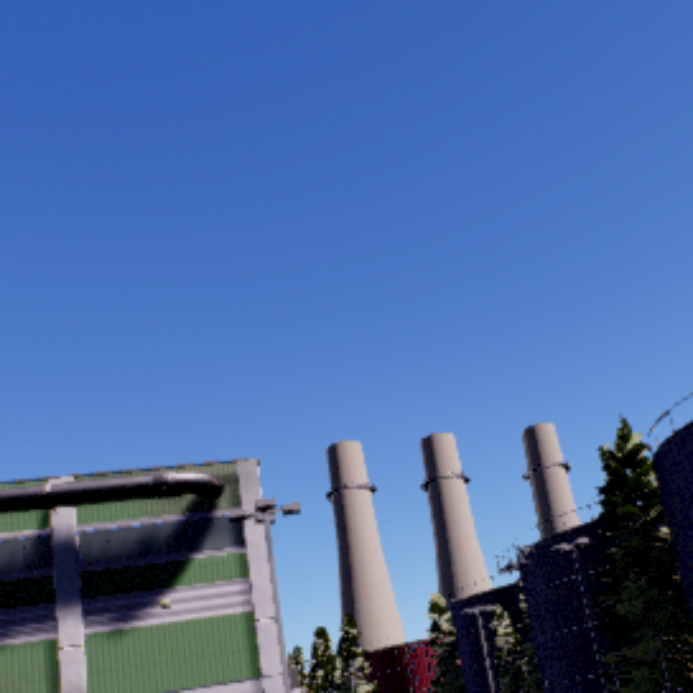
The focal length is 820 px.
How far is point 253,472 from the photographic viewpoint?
125ft

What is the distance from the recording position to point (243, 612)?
35.1m

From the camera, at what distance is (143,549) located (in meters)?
36.2

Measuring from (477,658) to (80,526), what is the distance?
43672 mm

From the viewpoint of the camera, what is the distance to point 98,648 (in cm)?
3391

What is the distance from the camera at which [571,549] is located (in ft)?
141

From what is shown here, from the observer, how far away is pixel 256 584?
117 ft

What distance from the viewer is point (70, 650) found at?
33.6 m

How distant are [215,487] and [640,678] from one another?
23.0m

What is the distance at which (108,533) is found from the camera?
36386mm

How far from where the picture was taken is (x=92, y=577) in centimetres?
3533

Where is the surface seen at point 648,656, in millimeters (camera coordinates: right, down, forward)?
(15383, 15825, 37893)

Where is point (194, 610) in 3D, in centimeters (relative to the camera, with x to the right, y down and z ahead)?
(-656, 1175, 3498)

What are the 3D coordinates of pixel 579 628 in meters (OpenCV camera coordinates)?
(14.56, 17.70, 47.24)
